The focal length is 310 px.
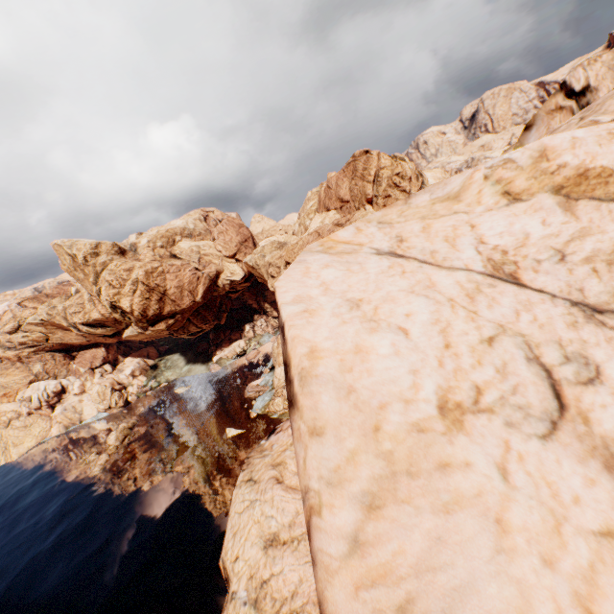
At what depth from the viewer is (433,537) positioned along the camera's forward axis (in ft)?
11.8

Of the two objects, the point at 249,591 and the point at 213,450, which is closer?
the point at 249,591

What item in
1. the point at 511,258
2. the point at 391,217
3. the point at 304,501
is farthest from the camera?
the point at 391,217

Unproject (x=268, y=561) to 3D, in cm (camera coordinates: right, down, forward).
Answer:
(-188, 1234, 1487)

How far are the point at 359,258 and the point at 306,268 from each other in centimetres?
126

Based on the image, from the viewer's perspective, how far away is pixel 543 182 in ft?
25.0

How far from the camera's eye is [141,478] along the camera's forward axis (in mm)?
50844

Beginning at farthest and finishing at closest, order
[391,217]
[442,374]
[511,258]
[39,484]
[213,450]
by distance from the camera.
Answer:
1. [39,484]
2. [213,450]
3. [391,217]
4. [511,258]
5. [442,374]

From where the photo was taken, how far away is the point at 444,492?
3.90 meters

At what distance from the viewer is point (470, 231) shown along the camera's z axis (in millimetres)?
7695

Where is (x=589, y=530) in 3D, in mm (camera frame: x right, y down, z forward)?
(3376, 2665, 3668)

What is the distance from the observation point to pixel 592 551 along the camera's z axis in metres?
3.50

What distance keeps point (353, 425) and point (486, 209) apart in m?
6.91

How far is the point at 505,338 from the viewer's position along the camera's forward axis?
555cm

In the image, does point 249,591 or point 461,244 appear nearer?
point 461,244

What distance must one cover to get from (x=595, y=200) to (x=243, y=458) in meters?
49.6

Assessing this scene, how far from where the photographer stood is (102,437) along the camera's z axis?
7112cm

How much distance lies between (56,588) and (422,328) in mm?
54781

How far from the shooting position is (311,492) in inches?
169

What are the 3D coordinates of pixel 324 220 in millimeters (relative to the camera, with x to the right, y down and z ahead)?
(4029, -19708, 69688)

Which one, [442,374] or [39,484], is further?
[39,484]

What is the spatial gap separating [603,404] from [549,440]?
132 centimetres

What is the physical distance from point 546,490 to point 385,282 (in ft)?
13.4
